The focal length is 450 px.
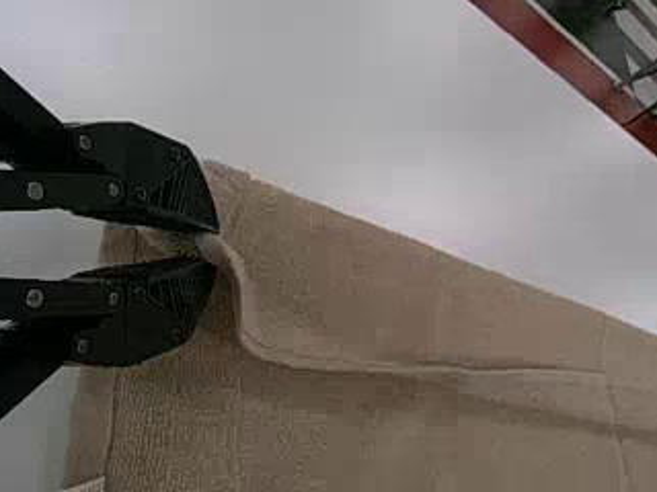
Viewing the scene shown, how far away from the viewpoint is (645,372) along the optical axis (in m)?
0.40

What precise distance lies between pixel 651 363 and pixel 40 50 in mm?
540

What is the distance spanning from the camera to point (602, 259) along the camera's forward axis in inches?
18.21

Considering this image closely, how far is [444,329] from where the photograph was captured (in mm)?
299

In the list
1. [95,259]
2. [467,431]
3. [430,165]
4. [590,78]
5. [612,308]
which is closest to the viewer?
[95,259]

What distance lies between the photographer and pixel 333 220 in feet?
0.91

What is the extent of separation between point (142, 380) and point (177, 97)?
0.17 metres

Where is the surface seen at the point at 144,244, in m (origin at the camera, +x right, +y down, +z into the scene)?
(-0.086, -0.001, 0.218)

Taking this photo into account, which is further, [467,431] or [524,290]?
[524,290]

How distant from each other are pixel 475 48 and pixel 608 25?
4.12m

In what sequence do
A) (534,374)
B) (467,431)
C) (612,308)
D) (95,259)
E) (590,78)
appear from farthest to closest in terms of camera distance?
(590,78) > (612,308) > (534,374) > (467,431) > (95,259)

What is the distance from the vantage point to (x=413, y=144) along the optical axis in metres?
0.37

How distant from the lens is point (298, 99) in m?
0.33

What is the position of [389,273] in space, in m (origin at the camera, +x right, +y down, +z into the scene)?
(0.040, 0.018, 0.289)

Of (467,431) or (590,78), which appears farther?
(590,78)

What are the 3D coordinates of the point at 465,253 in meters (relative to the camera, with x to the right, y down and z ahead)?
(0.112, 0.006, 0.355)

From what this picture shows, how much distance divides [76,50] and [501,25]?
2770mm

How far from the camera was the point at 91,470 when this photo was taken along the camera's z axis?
0.623ft

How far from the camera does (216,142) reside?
0.918ft

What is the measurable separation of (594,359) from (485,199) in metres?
0.17

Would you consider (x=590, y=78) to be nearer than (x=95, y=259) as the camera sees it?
No

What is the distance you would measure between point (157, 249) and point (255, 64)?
0.17 metres

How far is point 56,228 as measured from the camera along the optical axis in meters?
0.22
